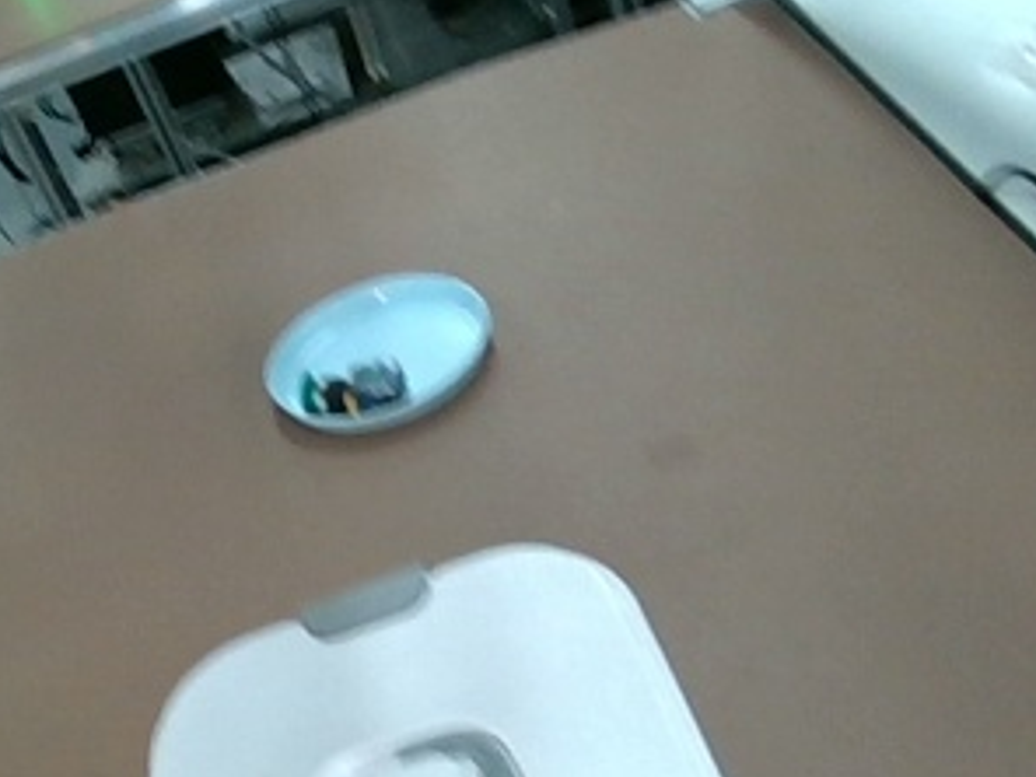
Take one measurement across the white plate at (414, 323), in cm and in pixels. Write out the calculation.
True size: about 18.0 cm
Opposite edges: (271, 391), (487, 319)
Size in the image = sqrt((487 - 271)^2 + (391 - 319)^2) = 228 px
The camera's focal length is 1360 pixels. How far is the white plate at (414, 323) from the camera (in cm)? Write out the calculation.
Distance from the camera = focal length * true size / size in the image = 1360 * 18.0 / 228 = 107.4 cm
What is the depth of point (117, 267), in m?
1.385
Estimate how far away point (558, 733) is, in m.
0.571
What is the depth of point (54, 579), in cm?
102.5
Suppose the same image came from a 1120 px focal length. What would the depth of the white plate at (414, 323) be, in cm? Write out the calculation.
Distance from the camera = focal length * true size / size in the image = 1120 * 18.0 / 228 = 88.4 cm
